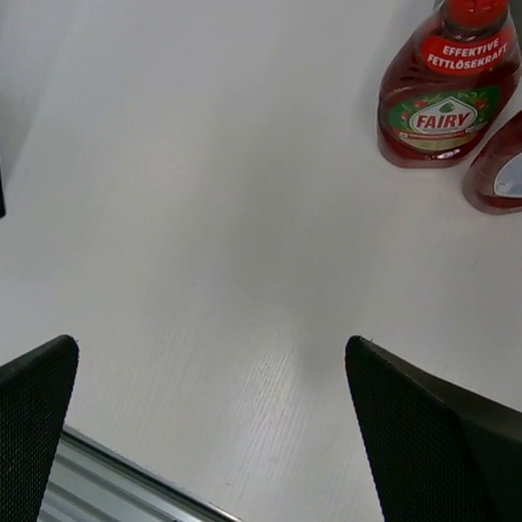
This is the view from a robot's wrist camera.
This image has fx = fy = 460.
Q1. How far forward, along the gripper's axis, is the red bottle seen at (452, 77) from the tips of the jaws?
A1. approximately 0.199 m

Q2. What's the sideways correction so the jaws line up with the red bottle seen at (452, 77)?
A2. right: 0.149 m

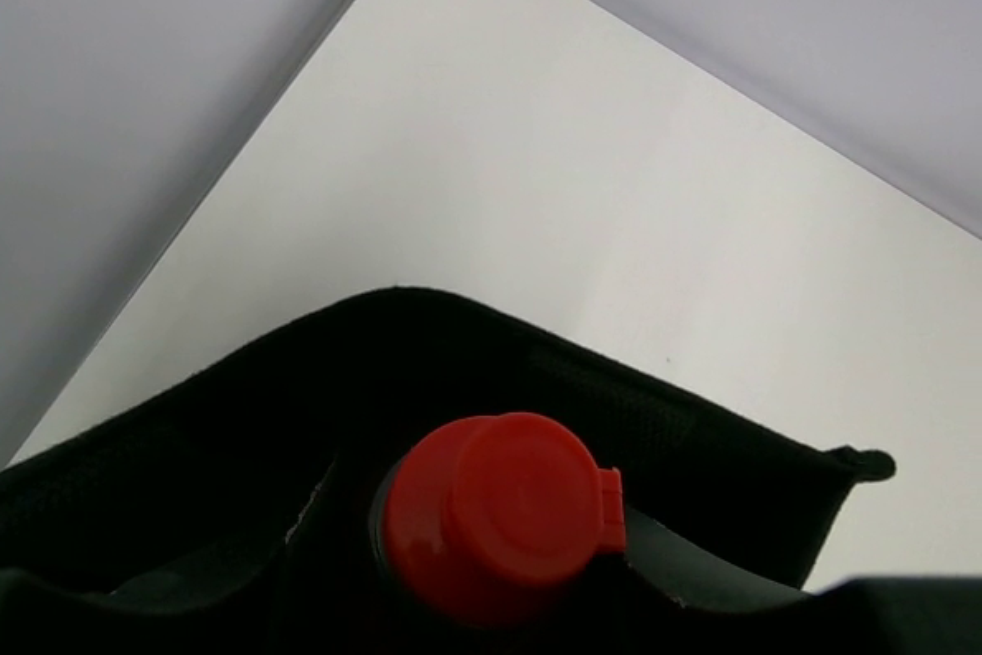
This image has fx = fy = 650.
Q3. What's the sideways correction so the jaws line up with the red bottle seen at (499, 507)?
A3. right: 0.006 m

